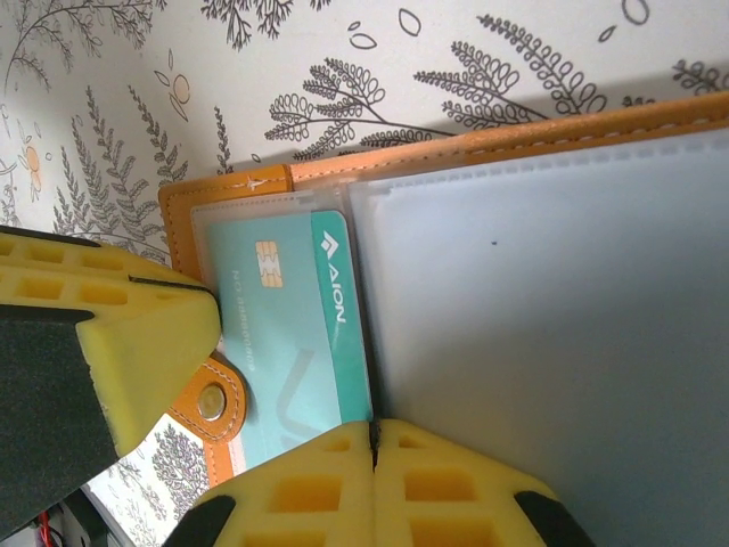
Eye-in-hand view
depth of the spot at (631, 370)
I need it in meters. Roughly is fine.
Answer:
0.06 m
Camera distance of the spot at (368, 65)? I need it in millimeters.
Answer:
83 mm
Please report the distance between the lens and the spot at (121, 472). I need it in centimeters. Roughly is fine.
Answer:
23 cm
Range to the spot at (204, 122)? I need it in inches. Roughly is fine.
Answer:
5 in
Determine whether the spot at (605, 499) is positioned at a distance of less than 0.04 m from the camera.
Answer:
no
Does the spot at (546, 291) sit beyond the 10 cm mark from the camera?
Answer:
no
